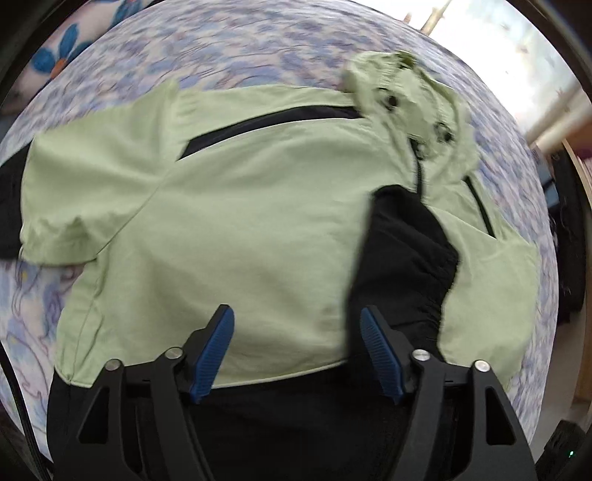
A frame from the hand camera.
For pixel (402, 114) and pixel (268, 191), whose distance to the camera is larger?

pixel (402, 114)

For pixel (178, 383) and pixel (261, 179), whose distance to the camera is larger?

pixel (261, 179)

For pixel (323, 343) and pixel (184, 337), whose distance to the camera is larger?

pixel (323, 343)

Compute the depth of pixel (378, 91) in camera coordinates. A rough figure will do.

about 0.24 m

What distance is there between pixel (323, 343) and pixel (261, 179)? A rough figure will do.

about 0.14 m

